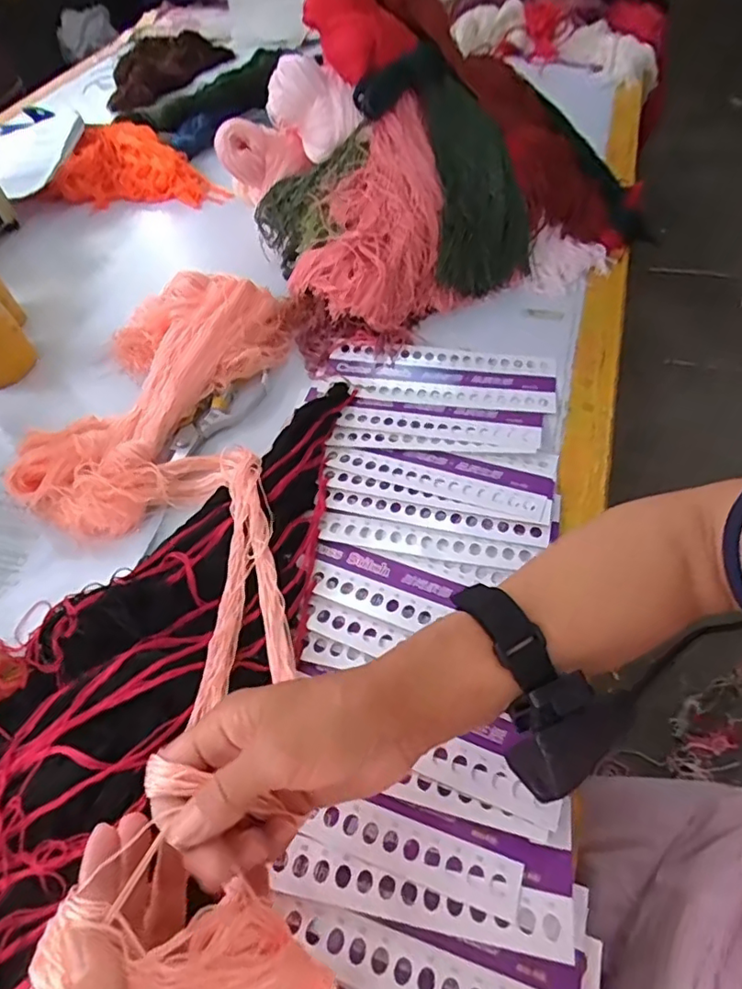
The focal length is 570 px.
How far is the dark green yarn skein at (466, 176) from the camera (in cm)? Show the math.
Edges: (401, 57), (504, 285)
True span: about 29.1 cm
Span in pixels = sqrt((504 - 401)^2 + (285 - 57)^2) = 250 px
Distance = focal length * true span / span in pixels = 570 * 29.1 / 250 = 66.3 cm
